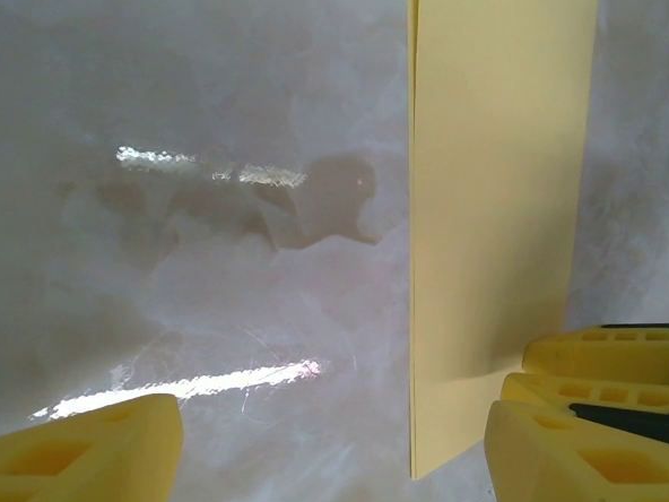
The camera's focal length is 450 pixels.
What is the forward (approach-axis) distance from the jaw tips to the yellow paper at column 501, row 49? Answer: Around 4 inches
